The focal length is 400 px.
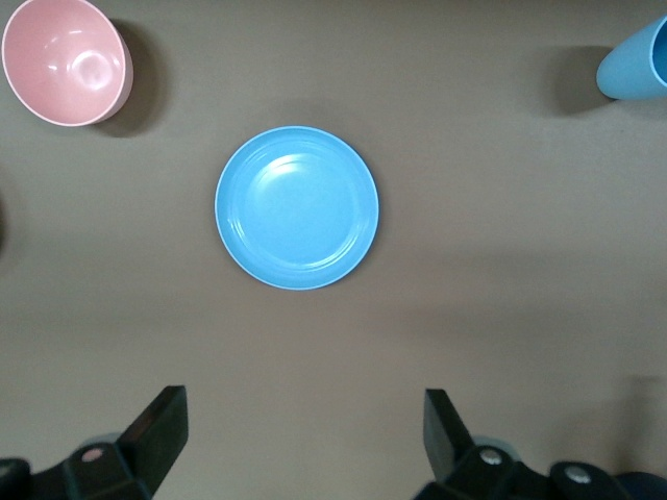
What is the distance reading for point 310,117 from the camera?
0.490 m

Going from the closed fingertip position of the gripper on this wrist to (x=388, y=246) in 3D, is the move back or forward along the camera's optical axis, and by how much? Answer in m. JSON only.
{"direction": "forward", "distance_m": 0.352}

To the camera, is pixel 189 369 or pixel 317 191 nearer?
pixel 317 191

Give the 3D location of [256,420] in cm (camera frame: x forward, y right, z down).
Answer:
(56.9, -11.2, 23.9)

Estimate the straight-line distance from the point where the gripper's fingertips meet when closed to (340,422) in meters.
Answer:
0.440

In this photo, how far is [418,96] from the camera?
1.578ft

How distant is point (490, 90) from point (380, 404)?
43.0 cm

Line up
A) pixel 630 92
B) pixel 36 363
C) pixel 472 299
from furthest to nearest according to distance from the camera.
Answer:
pixel 36 363
pixel 472 299
pixel 630 92

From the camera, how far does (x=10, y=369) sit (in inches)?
22.32

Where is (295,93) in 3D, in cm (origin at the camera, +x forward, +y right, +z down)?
(48.5, -4.9, -19.1)

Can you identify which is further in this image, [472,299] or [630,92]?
[472,299]

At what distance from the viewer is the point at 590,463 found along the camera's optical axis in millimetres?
565

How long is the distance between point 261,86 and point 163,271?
0.880 ft

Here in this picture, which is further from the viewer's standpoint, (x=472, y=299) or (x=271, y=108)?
(x=472, y=299)

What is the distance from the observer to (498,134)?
0.486m

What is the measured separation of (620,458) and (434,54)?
60.2cm

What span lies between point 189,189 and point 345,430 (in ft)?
1.286

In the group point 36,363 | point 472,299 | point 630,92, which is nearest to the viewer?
point 630,92

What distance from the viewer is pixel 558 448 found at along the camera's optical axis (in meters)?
0.562

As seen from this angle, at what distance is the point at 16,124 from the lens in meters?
0.502

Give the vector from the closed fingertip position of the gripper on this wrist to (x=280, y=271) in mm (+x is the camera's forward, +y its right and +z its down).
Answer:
(349, -59, -35)

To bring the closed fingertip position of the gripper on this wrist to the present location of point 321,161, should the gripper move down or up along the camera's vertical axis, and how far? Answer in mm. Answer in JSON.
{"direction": "up", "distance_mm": 169}

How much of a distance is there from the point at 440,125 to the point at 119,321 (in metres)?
0.493

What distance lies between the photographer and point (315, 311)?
0.535 metres

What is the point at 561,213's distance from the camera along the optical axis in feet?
1.642

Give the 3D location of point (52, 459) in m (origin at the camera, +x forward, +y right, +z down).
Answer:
(0.594, -0.421, 0.310)

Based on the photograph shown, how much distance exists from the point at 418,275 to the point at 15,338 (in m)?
0.563
